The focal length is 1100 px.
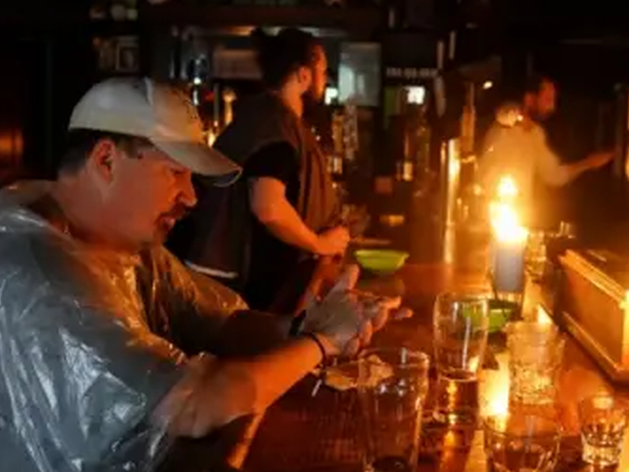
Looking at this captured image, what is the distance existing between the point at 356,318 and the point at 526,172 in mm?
4620

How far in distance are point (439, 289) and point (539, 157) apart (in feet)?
13.3

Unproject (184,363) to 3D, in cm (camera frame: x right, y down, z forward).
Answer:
(-20, 20, 172)

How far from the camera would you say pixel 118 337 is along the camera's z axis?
67.0 inches

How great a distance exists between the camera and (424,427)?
5.88ft

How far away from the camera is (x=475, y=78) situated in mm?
7027

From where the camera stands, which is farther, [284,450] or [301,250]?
[301,250]

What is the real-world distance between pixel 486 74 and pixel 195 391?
5.79 metres

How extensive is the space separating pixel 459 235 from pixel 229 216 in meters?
1.00

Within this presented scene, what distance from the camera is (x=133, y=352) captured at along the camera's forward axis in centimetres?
169

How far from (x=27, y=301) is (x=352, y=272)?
2.69ft

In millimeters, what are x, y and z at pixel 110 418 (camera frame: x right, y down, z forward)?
(-311, 280, 1714)

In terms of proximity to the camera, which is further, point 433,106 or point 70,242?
point 433,106

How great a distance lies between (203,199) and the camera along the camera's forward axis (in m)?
4.14

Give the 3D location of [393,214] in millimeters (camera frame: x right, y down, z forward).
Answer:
(451, -124, 6241)

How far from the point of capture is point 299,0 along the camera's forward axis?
7.79 m

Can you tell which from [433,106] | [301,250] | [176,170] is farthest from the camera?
[433,106]

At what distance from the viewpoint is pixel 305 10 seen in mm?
7785

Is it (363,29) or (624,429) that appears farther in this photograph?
(363,29)

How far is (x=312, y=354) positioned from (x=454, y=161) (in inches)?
99.1

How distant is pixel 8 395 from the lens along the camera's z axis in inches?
70.1

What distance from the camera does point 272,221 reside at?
384 centimetres

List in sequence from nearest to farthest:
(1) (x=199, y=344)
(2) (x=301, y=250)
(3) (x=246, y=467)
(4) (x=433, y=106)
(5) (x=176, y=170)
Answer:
(3) (x=246, y=467) < (5) (x=176, y=170) < (1) (x=199, y=344) < (2) (x=301, y=250) < (4) (x=433, y=106)
